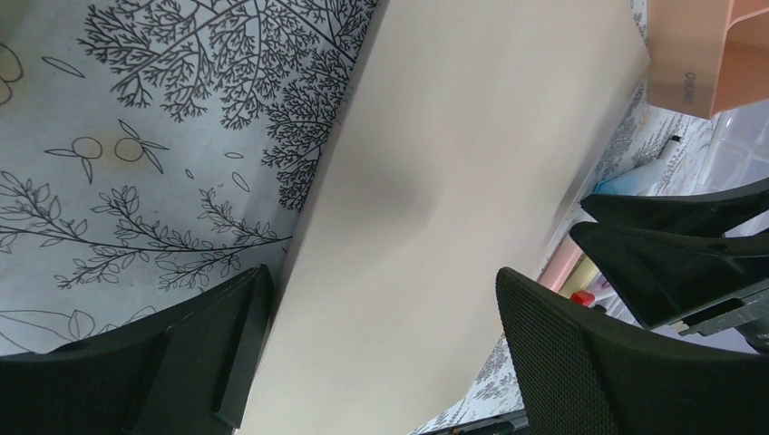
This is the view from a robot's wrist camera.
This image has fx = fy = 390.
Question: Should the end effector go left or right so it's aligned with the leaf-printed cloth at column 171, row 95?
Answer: Left

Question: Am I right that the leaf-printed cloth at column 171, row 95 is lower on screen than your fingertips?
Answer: No

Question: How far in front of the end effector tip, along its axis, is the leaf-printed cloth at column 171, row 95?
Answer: 1.3 cm

